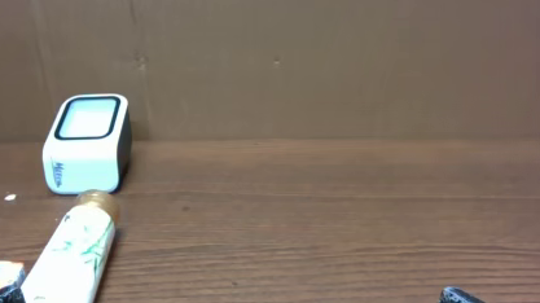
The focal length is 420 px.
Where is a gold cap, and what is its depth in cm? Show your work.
Pixel: (97, 198)
Edges: (80, 193), (118, 211)
Apparent size = sqrt((118 - 80)^2 + (211 - 193)^2) = 42 px
True size ≈ 4.2 cm
Distance from the camera = focal length * true size / apparent size = 420 * 4.2 / 42 = 42.0 cm
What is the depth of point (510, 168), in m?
0.52
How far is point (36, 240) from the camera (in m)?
0.43
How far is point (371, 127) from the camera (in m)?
0.62
